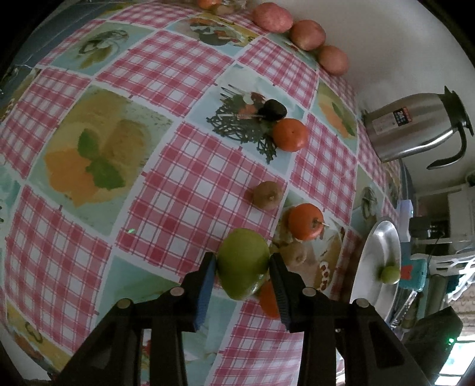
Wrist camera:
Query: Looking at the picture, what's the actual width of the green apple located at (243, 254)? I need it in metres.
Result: approx. 0.036 metres
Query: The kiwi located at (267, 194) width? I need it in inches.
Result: approx. 1.0 inches
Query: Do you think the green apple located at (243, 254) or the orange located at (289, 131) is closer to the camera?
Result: the green apple
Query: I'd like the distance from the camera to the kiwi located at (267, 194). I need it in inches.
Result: approx. 5.9 inches
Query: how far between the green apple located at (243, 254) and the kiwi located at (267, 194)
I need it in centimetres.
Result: approx. 5.7 centimetres
